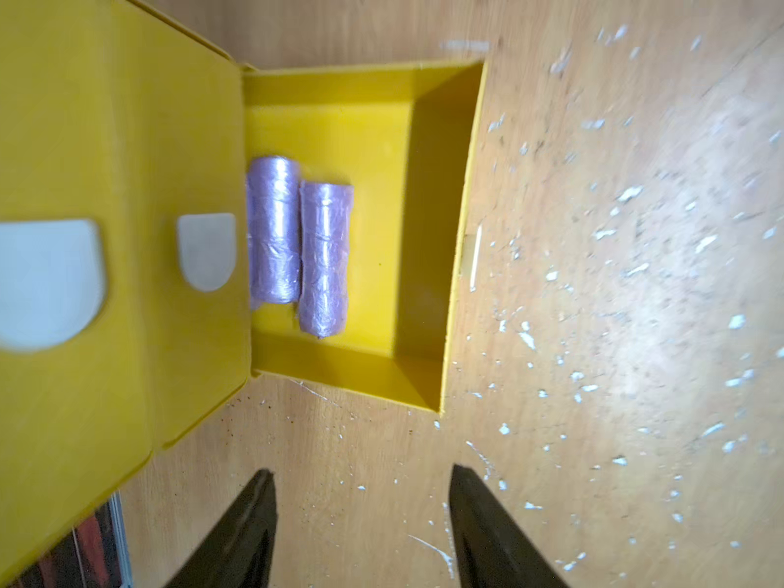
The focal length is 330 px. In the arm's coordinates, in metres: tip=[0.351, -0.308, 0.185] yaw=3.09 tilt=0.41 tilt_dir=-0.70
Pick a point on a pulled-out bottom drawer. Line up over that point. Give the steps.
Pulled-out bottom drawer: pixel (436, 230)
Going straight down, the gripper lands at: (430, 315)
Error right in the picture ≈ 0.002 m
Error up in the picture ≈ 0.061 m
Picture right, in the arm's axes = (cos(yaw), sin(yaw)) = (cos(3.09), sin(3.09)) = (-0.999, 0.052)
Picture up, in the arm's axes = (-sin(yaw), cos(yaw)) = (-0.052, -0.999)
Move = error right × picture right + error up × picture up = 0.002 × (-0.999, 0.052) + 0.061 × (-0.052, -0.999) = (-0.005, -0.061) m
Target = tip + move = (0.351, -0.308) + (-0.005, -0.061) = (0.346, -0.369) m
Length of the move = √((-0.005)² + (-0.061)²) = 0.061 m
Lined up to begin with (within 0.02 m)? 0.061 ≥ 0.02, so no
